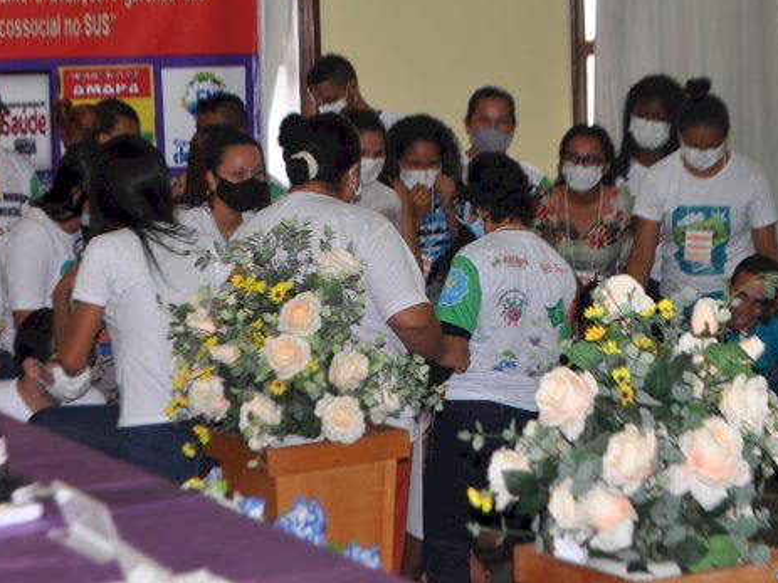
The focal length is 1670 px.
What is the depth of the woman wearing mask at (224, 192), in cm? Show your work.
Opposite edges: (218, 125), (218, 245)
Physical size ≈ 32.1 cm
Size in pixels = 245 - 125 = 120 px
Distance from the camera = focal length * physical size / size in pixels = 1670 * 32.1 / 120 = 446.7 cm
